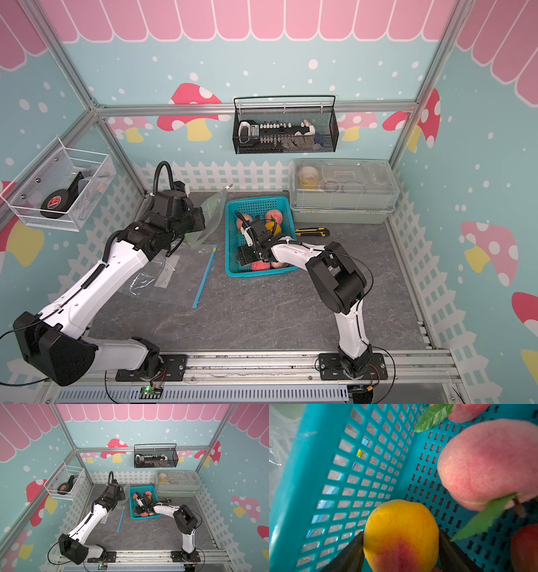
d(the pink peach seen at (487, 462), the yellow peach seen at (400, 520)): 6.8 centimetres
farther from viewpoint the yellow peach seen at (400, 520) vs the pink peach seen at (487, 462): the yellow peach
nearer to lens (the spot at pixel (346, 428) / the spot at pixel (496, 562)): the spot at pixel (346, 428)
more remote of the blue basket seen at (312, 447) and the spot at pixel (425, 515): the spot at pixel (425, 515)
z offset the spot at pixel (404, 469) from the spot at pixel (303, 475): 8.3 centimetres
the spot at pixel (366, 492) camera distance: 9.8 centimetres
